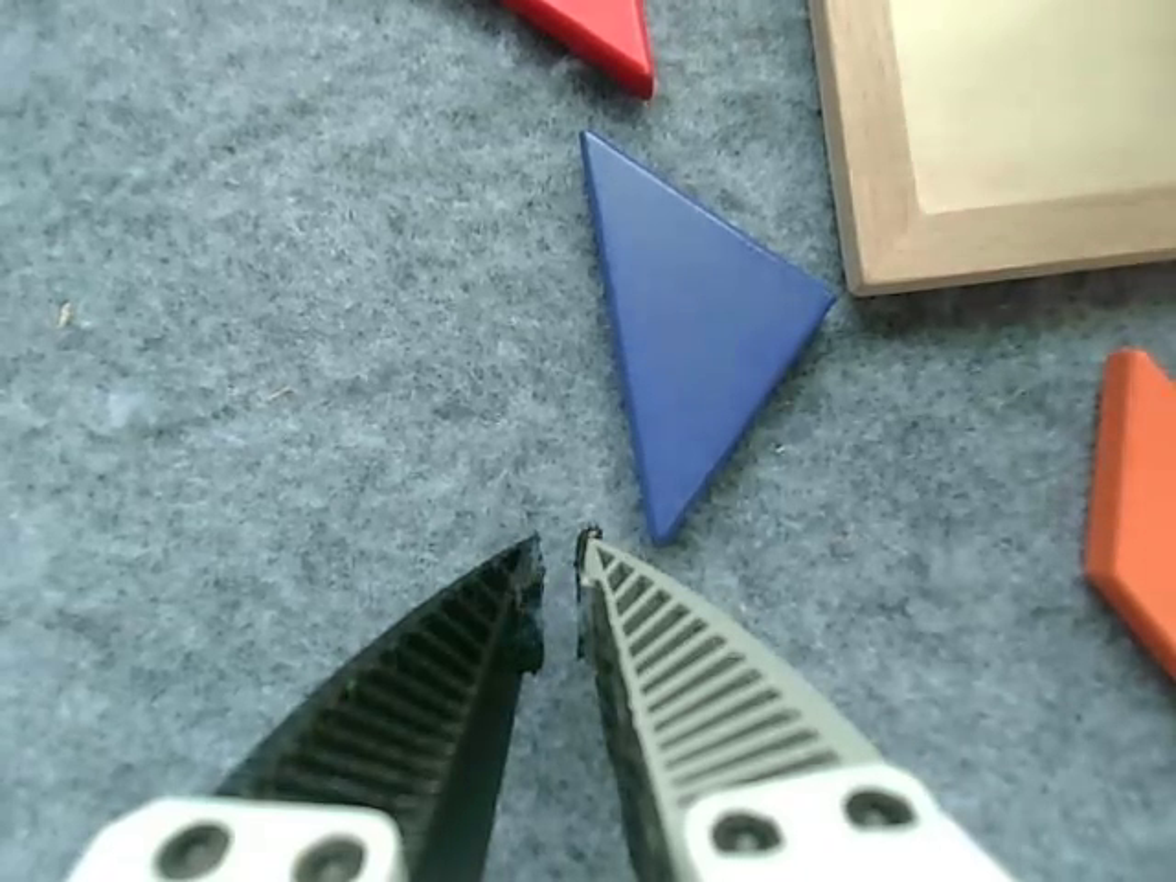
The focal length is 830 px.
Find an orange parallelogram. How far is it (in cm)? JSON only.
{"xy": [1132, 497], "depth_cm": 12.2}
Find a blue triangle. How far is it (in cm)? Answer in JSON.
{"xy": [712, 313], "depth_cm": 12.6}
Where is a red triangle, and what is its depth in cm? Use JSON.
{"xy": [607, 32], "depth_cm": 12.9}
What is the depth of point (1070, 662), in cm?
12.9
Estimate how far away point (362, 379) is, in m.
0.137
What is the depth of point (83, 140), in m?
0.141
